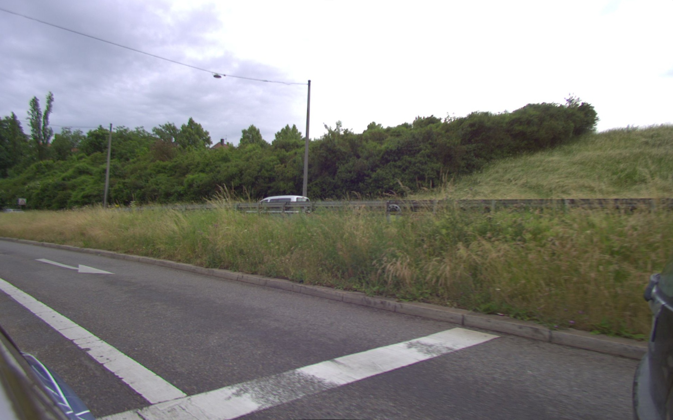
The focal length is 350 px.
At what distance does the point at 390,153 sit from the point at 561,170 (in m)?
11.4

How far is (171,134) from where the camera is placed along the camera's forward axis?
7041 cm

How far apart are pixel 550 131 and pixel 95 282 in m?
31.0

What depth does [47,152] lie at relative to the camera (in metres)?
71.2

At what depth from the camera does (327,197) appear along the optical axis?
30.0m

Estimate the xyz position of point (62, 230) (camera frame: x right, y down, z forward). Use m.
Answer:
(-13.61, 1.05, 17.70)

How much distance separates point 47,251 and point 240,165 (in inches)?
900

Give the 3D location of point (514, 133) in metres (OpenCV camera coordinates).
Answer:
(15.77, -6.33, 30.17)

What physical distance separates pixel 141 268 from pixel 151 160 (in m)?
49.8

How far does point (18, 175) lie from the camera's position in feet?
248

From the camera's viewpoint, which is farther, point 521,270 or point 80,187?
point 80,187

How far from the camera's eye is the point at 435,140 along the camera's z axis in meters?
27.7

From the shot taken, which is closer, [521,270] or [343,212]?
[521,270]

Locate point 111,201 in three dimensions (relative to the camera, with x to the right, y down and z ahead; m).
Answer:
(-29.07, -0.98, 46.22)

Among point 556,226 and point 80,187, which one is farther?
point 80,187

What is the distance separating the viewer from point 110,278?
845 centimetres

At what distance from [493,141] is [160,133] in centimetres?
6370

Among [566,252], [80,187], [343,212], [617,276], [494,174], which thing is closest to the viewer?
[617,276]

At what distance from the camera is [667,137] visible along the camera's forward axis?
79.2 ft

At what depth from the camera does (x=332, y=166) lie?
99.1 ft

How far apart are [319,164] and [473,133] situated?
12.9 m

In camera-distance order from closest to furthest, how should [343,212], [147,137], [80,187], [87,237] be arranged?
[343,212] < [87,237] < [80,187] < [147,137]

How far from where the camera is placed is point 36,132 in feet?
229
